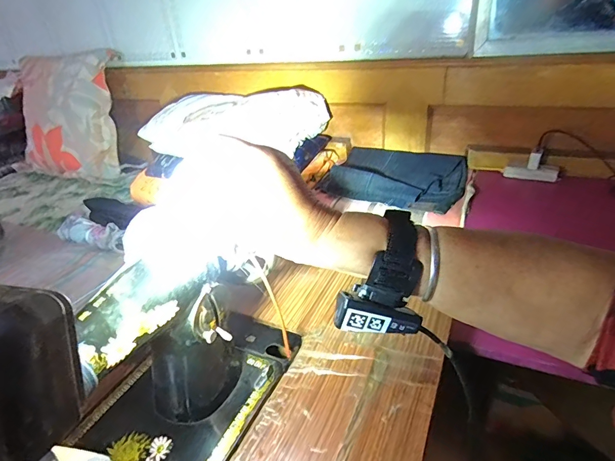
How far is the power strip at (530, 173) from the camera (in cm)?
95.6
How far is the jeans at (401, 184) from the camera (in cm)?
99.8
